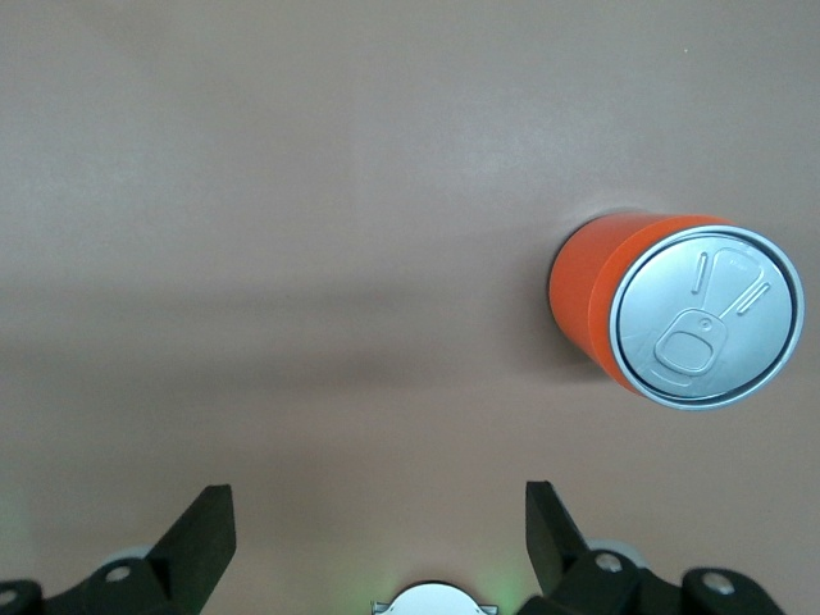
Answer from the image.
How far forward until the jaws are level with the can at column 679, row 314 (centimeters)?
26.6 cm
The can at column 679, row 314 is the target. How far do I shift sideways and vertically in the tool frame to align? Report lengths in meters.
0.244 m to the right; 0.025 m up
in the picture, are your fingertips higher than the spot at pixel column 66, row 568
yes
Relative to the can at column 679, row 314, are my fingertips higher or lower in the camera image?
lower
